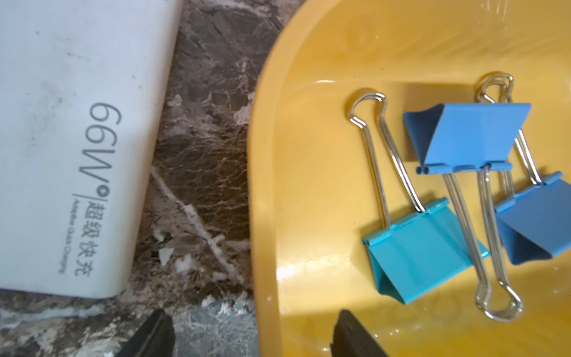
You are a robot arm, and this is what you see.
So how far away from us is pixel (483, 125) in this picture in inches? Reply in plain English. It's about 5.5 inches away.
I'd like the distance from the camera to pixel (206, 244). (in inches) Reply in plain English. Approximately 5.0 inches.
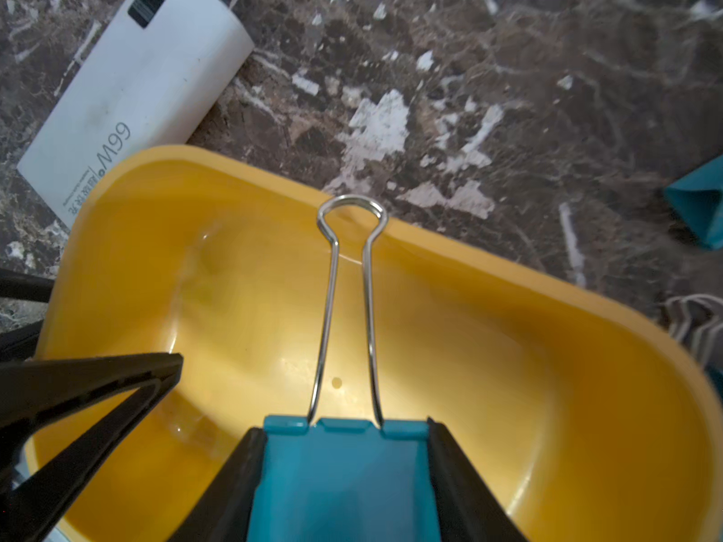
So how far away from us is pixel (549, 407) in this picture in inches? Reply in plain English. It's about 6.3 inches away.
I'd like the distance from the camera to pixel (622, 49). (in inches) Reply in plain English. Approximately 6.3 inches.
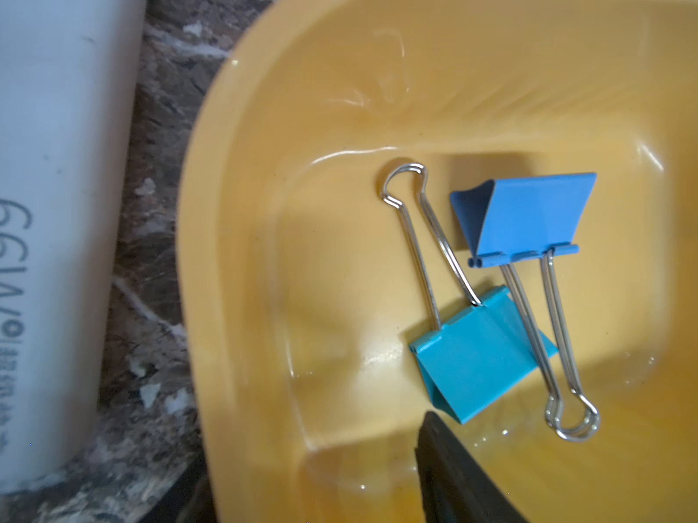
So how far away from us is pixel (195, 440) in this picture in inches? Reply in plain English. It's about 4.2 inches away.
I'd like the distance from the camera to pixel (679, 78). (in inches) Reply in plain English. Approximately 4.8 inches.
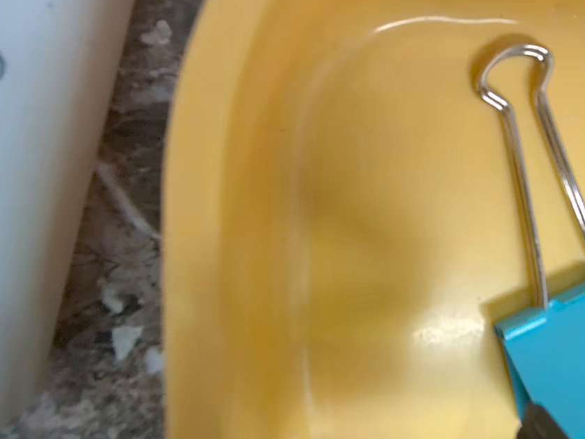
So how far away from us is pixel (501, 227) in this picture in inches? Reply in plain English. It's about 4.7 inches away.
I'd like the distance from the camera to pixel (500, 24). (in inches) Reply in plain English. Approximately 4.3 inches.
